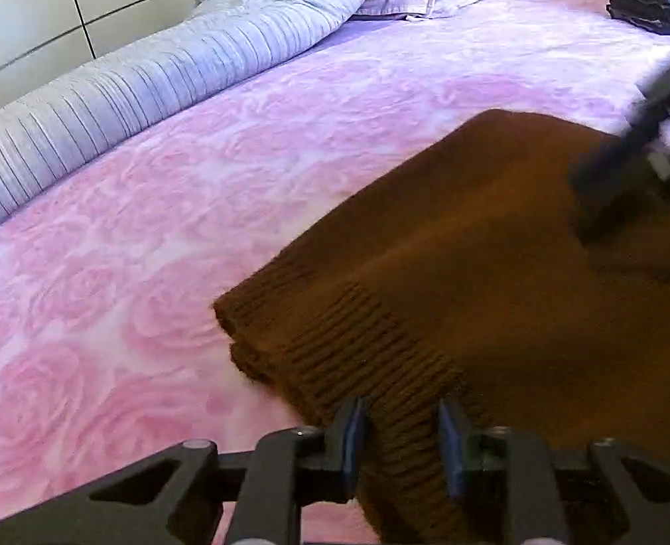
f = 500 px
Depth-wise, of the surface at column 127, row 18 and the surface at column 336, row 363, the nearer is the surface at column 336, row 363.
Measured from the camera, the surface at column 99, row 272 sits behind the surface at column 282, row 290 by 0.18m.
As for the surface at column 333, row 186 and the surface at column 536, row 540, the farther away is the surface at column 333, row 186.
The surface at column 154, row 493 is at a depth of 0.08m.
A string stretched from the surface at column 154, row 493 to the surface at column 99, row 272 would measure 0.35m.
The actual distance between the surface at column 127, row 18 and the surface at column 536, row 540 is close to 2.23m.
